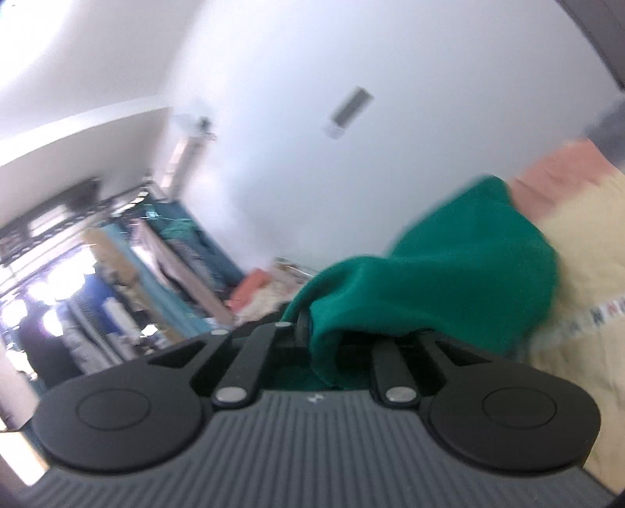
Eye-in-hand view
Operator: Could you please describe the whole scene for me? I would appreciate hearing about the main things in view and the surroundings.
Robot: A dark gripper with two rounded pads is in the foreground, with a green cloth at its jaws. To the right is cream and pinkish fabric, and on the left many garments hang on a rack, looking blurry. Behind them is a plain pale wall, and the view is tilted.
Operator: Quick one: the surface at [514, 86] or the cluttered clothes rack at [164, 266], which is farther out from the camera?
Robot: cluttered clothes rack at [164, 266]
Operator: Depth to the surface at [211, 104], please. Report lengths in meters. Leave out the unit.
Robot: 1.74
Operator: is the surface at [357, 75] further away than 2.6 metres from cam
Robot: no
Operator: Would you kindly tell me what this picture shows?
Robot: It shows a gripper with a green cloth at its jaws in a room with hanging clothes, other fabrics and a pale wall.
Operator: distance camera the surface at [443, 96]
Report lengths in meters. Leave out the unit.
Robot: 1.20
